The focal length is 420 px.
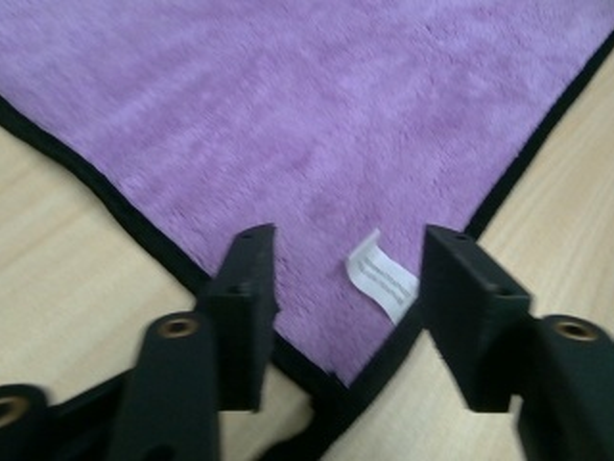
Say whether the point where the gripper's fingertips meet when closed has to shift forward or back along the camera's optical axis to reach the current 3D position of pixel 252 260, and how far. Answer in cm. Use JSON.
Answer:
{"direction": "back", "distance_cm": 2.9}

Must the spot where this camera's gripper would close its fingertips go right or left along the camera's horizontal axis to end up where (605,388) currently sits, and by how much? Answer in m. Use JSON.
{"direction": "right", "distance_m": 0.028}

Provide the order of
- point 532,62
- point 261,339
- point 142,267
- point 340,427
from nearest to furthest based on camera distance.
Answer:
point 261,339 → point 340,427 → point 142,267 → point 532,62

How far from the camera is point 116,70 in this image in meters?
0.205

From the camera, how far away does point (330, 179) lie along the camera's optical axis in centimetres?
18.6

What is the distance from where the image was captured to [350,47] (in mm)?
235

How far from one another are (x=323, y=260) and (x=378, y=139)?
0.072 meters

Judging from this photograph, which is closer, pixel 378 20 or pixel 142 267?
pixel 142 267

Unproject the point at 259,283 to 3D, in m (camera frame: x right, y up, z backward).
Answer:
(-0.009, -0.010, -0.080)

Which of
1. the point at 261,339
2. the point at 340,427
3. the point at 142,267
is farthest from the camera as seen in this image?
the point at 142,267

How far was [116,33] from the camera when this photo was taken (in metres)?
0.218

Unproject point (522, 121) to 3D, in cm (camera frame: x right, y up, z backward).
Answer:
(11.5, 5.8, -21.9)

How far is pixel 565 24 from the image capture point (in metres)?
0.274

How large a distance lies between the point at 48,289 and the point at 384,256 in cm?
12.5

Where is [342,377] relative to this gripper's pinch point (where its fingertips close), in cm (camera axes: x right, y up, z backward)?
(0.1, -4.3, -3.0)

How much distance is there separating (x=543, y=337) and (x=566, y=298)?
0.127m

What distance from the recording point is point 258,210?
0.174m

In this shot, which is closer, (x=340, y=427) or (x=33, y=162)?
(x=340, y=427)

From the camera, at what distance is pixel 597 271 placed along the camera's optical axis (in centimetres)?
17.7

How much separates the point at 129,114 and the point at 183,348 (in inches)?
6.32

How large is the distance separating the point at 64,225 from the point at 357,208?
117 millimetres

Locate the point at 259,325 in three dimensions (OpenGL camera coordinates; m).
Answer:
(-0.009, -0.018, -0.078)

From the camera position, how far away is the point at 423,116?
21.3cm

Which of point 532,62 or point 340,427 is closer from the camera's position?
point 340,427

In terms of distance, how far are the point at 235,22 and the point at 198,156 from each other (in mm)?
98

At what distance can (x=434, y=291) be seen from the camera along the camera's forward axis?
9.4 cm

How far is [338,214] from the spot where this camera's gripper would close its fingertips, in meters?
0.065
